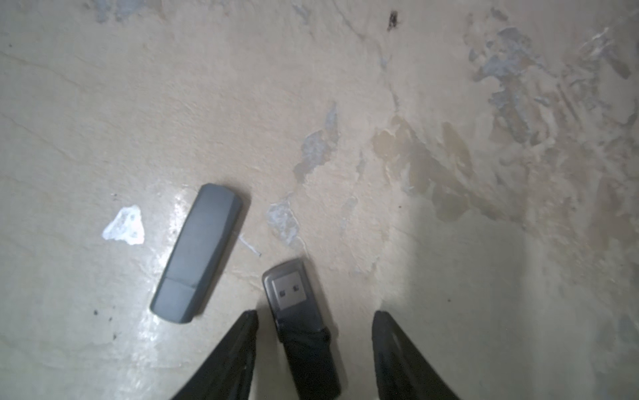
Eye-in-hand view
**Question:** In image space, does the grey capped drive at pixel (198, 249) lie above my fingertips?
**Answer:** yes

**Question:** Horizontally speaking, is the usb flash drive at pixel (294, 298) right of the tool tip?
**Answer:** no

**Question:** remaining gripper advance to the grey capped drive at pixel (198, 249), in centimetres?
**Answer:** around 1.4 centimetres

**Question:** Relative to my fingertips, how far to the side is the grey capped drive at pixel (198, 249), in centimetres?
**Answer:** 5.1 centimetres to the left

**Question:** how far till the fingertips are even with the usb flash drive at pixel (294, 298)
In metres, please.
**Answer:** around 0.006 metres

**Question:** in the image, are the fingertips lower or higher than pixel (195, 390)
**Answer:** higher

